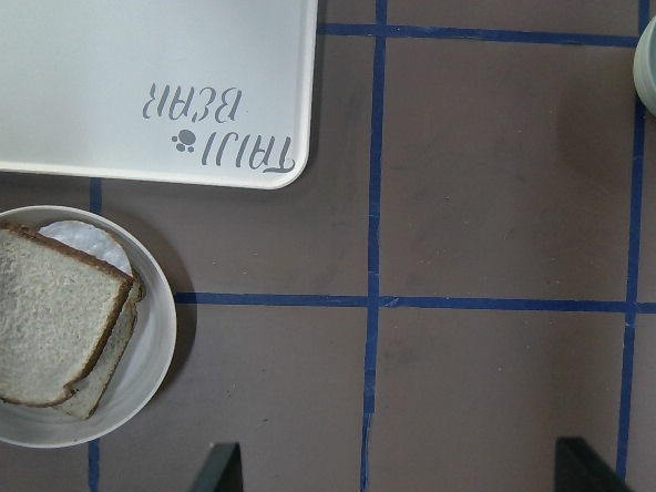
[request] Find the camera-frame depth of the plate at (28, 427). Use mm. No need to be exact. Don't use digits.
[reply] Four hundred fifty millimetres.
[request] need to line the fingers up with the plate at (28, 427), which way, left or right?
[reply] Left.
